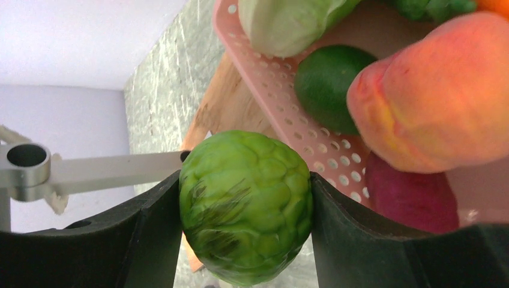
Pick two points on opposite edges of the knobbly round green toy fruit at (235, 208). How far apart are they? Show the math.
Actual span ≈ 5.8 cm
Endpoints: (179, 208), (313, 208)
Span in pixels = 313 − 179 = 134 px
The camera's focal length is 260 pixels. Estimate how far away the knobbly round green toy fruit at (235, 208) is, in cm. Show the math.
Distance = focal length × actual span ÷ span in pixels = 260 × 5.8 ÷ 134 = 11.3 cm
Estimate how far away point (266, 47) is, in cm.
22.8
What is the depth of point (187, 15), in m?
0.493
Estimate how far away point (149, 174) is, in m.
0.330
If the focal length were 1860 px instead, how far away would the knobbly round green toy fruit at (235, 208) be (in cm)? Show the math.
Distance = focal length × actual span ÷ span in pixels = 1860 × 5.8 ÷ 134 = 80.5 cm
